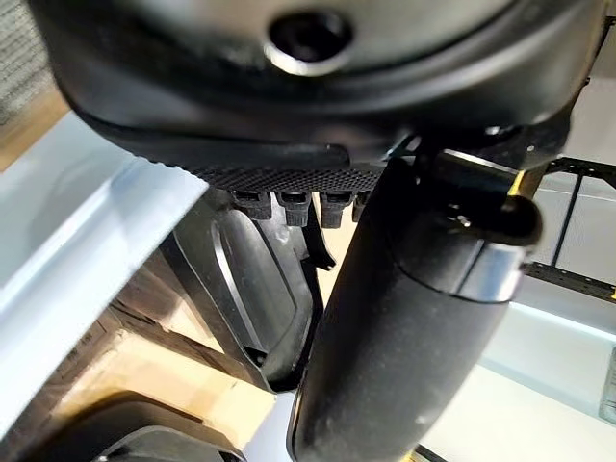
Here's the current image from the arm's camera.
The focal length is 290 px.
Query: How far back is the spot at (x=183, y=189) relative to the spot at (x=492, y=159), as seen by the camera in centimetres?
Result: 8.7 centimetres
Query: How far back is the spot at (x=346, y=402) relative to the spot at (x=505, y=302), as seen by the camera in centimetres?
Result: 2.0 centimetres
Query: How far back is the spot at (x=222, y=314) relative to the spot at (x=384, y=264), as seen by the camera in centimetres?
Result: 18.1 centimetres
